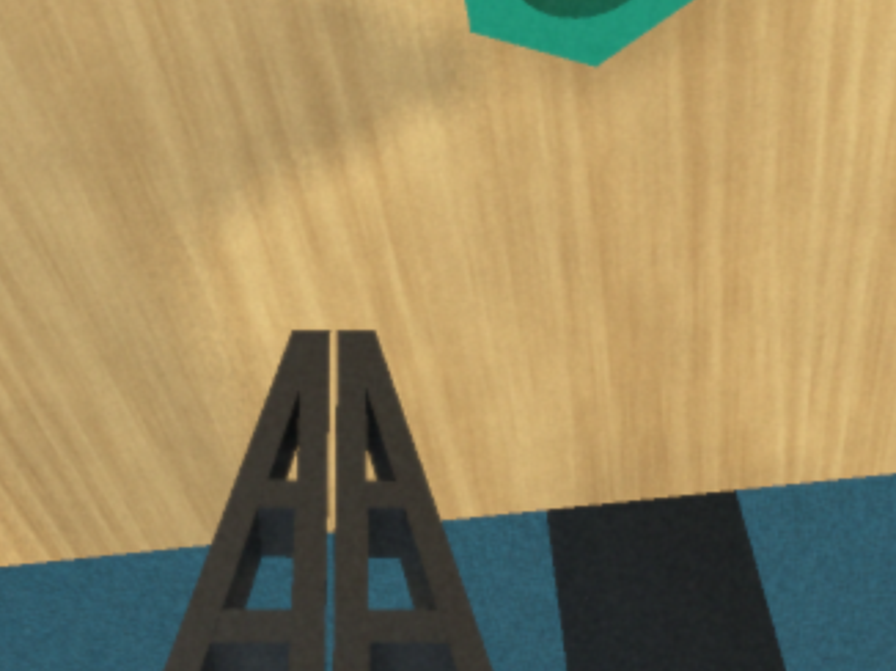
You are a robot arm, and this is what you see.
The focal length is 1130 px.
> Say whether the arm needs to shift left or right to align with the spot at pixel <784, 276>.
Right.
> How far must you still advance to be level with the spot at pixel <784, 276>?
Roughly 7.9 centimetres.
